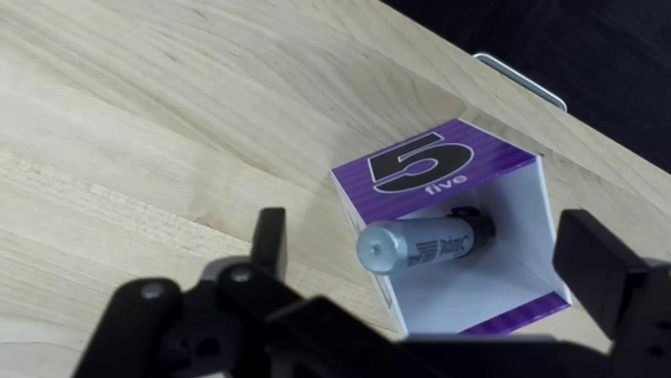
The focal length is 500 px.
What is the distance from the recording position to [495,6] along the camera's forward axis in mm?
1148

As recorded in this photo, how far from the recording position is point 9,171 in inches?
9.74

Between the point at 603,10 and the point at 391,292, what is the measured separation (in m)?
1.259

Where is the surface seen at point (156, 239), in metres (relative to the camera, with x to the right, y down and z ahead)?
(-0.098, 0.028, 0.273)

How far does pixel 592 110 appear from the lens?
50.75 inches

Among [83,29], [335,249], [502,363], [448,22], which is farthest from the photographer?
[448,22]

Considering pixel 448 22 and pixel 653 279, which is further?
pixel 448 22

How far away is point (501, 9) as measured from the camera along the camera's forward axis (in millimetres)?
1153

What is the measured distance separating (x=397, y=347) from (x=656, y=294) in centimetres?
6.2

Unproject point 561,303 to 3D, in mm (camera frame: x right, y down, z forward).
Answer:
(107, 54, 241)

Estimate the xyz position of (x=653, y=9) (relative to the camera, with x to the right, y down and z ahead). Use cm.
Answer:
(78.4, -44.3, 123.7)

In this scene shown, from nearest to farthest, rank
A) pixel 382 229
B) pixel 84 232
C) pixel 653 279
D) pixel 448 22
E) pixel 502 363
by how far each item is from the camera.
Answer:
pixel 502 363
pixel 653 279
pixel 382 229
pixel 84 232
pixel 448 22

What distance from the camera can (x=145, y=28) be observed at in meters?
0.239

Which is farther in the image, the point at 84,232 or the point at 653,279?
the point at 84,232

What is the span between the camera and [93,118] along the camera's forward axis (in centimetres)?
24.7

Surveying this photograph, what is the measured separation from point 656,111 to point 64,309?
4.847ft

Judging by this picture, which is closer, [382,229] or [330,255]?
[382,229]

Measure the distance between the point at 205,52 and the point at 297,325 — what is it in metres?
0.191

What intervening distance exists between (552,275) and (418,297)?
0.227 feet

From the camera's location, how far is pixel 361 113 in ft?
0.897

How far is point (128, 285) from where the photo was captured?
107mm

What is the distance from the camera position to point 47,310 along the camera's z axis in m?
0.274

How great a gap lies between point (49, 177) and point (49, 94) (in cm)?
4.2
